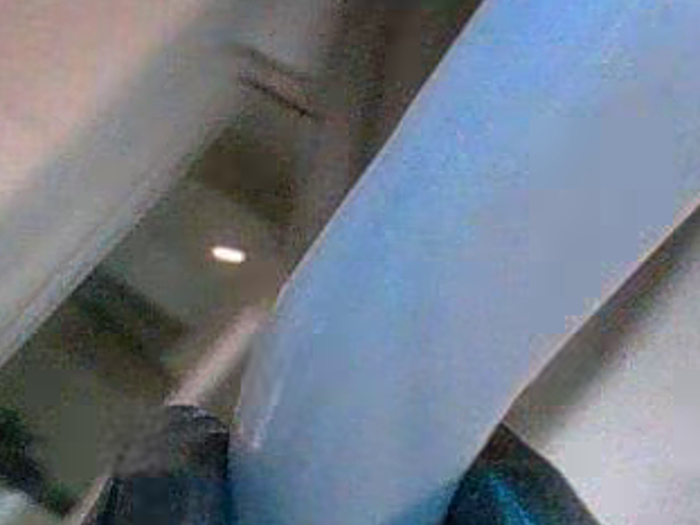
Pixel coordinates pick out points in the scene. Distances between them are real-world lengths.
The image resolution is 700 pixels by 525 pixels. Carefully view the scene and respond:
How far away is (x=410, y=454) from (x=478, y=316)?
0.040 feet

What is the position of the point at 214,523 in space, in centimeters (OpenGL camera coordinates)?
(-1.0, -2.0, -6.9)

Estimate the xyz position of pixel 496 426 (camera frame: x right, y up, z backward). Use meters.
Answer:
(0.012, -0.014, -0.079)

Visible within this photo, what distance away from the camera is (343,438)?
7.3cm

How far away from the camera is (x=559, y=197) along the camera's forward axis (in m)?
0.07

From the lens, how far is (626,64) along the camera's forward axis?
7.1cm

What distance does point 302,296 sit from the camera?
0.08 m

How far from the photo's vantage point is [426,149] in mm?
74

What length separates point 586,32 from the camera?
0.07m

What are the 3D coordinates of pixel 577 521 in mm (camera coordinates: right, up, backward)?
(17, -20, -71)

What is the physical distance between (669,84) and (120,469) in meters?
0.05

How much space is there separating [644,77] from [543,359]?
0.02m

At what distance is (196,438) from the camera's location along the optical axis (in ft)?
0.26

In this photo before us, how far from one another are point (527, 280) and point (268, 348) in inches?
0.86

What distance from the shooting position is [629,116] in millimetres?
71

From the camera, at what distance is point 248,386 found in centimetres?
7.8
